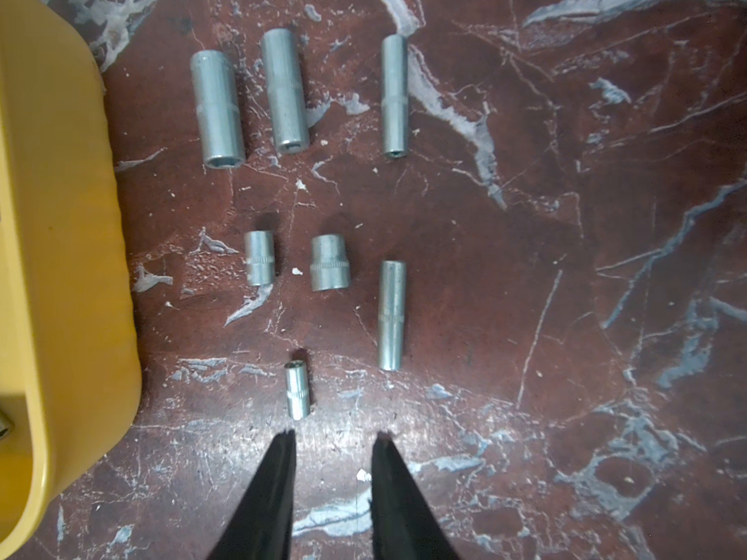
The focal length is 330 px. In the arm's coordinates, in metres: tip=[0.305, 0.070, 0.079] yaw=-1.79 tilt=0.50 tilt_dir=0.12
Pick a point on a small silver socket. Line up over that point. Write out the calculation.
Small silver socket: at (260, 251)
Spot straight below the gripper: (357, 372)
Gap right in the picture ≈ -0.045 m
Gap up in the picture ≈ 0.056 m
Picture right, in the arm's axes = (cos(yaw), sin(yaw)) = (cos(-1.79), sin(-1.79)) = (-0.217, -0.976)
Picture up, in the arm's axes = (-sin(yaw), cos(yaw)) = (0.976, -0.217)
Move = gap right × picture right + gap up × picture up = -0.045 × (-0.217, -0.976) + 0.056 × (0.976, -0.217) = (0.064, 0.032) m
New position = tip + move = (0.305, 0.070) + (0.064, 0.032) = (0.369, 0.102) m
Length of the move = √(0.064² + 0.032²) = 0.072 m
Lined up to begin with (within 0.02 m)? 0.072 ≥ 0.02, so no
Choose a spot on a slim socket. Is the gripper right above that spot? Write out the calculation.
Slim socket: at (391, 318)
Spot straight below the gripper: (357, 372)
Gap right in the picture ≈ 0.016 m
Gap up in the picture ≈ 0.027 m
Picture right, in the arm's axes = (cos(yaw), sin(yaw)) = (cos(-1.79), sin(-1.79)) = (-0.217, -0.976)
Picture up, in the arm's axes = (-sin(yaw), cos(yaw)) = (0.976, -0.217)
Move = gap right × picture right + gap up × picture up = 0.016 × (-0.217, -0.976) + 0.027 × (0.976, -0.217) = (0.023, -0.021) m
New position = tip + move = (0.305, 0.070) + (0.023, -0.021) = (0.328, 0.049) m
Length of the move = √(0.023² + (-0.021)²) = 0.031 m
Lined up (within 0.02 m)? 0.031 ≥ 0.02, so no
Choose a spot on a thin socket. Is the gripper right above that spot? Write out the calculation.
Thin socket: at (280, 55)
Spot straight below the gripper: (357, 372)
Gap right in the picture ≈ -0.034 m
Gap up in the picture ≈ 0.137 m
Picture right, in the arm's axes = (cos(yaw), sin(yaw)) = (cos(-1.79), sin(-1.79)) = (-0.217, -0.976)
Picture up, in the arm's axes = (-sin(yaw), cos(yaw)) = (0.976, -0.217)
Move = gap right × picture right + gap up × picture up = -0.034 × (-0.217, -0.976) + 0.137 × (0.976, -0.217) = (0.141, 0.003) m
New position = tip + move = (0.305, 0.070) + (0.141, 0.003) = (0.446, 0.073) m
Length of the move = √(0.141² + 0.003²) = 0.141 m
Lined up (within 0.02 m)? 0.141 ≥ 0.02, so no
